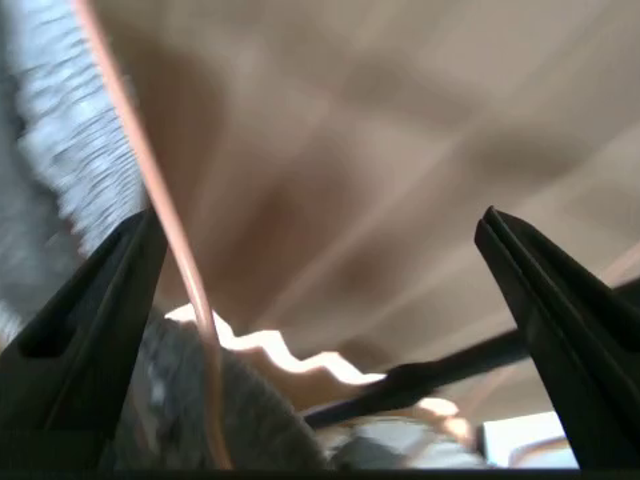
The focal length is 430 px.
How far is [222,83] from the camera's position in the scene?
1.634 ft

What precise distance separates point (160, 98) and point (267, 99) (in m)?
0.129

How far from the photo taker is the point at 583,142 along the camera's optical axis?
1.861 ft

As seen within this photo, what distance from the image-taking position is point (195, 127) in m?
0.555

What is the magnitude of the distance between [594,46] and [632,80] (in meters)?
0.076

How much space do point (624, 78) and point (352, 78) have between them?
0.963 ft

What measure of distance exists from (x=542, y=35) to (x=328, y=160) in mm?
282

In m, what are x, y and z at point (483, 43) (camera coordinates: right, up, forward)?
(0.165, 0.199, 0.449)

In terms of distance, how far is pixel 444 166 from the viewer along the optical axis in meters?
0.603

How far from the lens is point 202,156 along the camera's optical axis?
60.2 cm

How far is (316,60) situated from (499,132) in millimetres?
248

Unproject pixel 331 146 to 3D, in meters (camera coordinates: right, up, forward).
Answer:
(0.015, 0.125, 0.584)

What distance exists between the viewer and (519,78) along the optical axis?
0.484 m

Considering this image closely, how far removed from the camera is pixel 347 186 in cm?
65.1

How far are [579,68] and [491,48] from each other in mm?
105

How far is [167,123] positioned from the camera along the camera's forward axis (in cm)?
54.7

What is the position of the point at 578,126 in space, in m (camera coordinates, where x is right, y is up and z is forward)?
(0.314, 0.139, 0.545)

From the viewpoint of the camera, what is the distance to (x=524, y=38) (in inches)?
17.42

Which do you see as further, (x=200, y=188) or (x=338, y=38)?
(x=200, y=188)

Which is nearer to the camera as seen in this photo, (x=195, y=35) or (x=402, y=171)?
(x=195, y=35)
